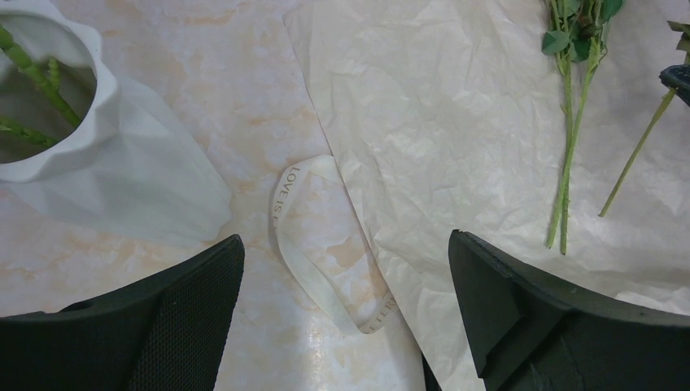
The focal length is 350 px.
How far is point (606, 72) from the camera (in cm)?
46.6
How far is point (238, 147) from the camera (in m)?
0.367
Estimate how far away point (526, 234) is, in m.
0.398
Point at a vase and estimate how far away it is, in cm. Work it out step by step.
Pixel: (125, 181)
Edge pixels: (23, 201), (143, 85)
Size in the image = √((143 - 23)² + (201 - 85)²) = 167 px
Real size ≈ 6.8 cm
Distance = focal length × real size / size in the image = 350 × 6.8 / 167 = 14.3 cm
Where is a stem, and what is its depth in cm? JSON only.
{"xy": [669, 95], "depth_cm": 37.8}
